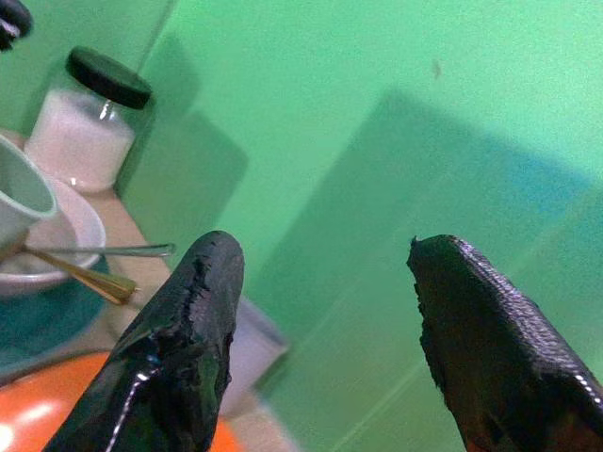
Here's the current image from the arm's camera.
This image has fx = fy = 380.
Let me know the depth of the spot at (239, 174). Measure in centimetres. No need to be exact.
40
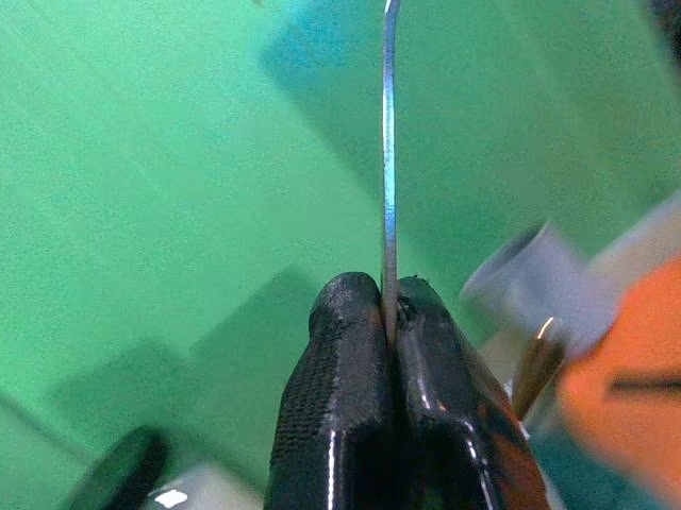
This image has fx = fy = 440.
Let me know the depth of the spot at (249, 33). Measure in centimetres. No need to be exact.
29
